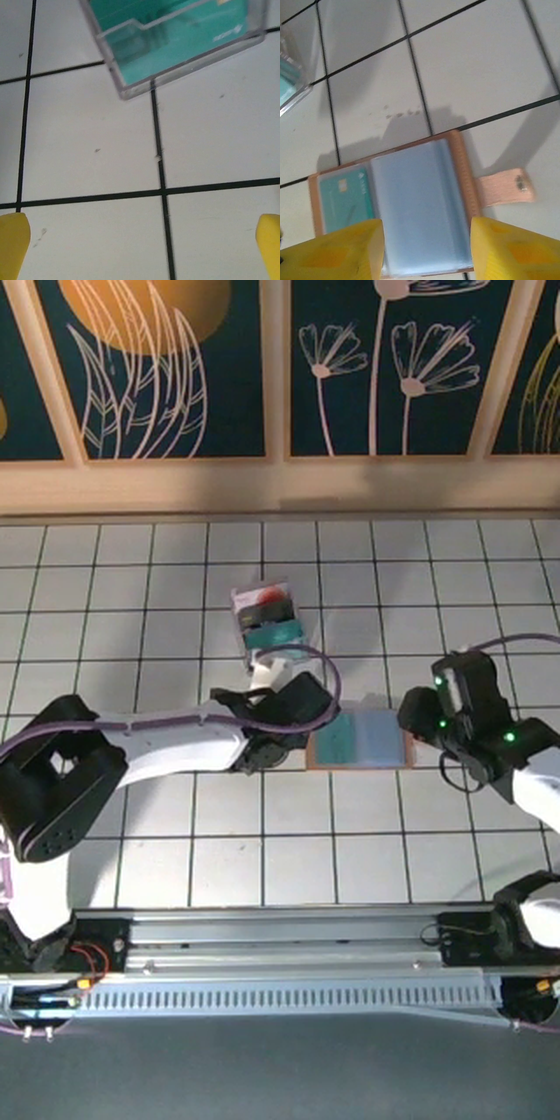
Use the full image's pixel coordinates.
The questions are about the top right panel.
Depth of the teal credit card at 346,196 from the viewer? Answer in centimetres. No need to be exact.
23 centimetres
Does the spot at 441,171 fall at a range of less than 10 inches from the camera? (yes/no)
yes
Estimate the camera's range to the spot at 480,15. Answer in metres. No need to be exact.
0.20 metres
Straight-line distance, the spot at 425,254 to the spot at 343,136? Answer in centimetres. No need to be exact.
13 centimetres
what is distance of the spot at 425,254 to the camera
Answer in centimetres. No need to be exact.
19 centimetres
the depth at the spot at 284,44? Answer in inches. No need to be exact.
11 inches
